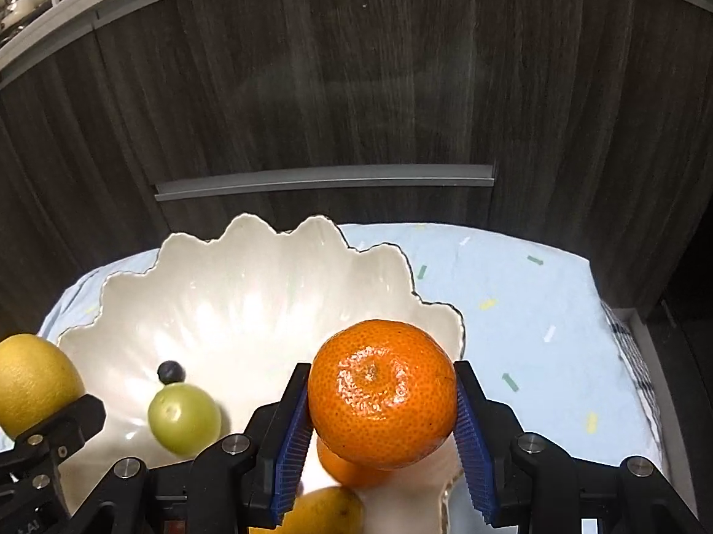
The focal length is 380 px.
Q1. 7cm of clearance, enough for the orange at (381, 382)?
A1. Yes.

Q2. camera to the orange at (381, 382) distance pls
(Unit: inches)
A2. 3.7

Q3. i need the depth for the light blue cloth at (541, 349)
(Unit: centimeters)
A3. 25.2

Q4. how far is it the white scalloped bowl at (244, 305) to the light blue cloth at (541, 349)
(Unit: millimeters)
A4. 222

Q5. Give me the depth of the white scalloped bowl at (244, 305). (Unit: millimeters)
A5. 275

